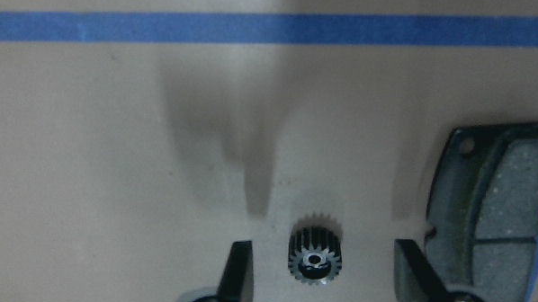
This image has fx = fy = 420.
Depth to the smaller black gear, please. 16.8 centimetres
